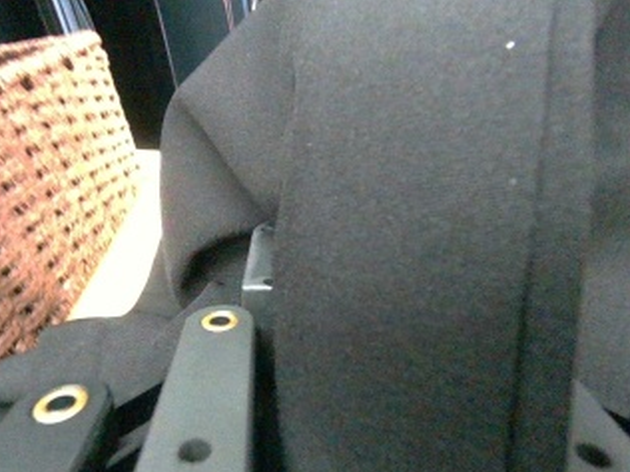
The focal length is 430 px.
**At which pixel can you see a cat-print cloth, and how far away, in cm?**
Not found.

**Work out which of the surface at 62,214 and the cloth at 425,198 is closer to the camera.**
The cloth at 425,198.

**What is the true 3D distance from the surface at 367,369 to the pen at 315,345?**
Not in frame.

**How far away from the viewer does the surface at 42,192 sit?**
Approximately 22.2 cm.

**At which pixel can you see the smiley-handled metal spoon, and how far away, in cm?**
Can't see any smiley-handled metal spoon.

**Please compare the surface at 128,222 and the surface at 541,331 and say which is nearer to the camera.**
The surface at 541,331.

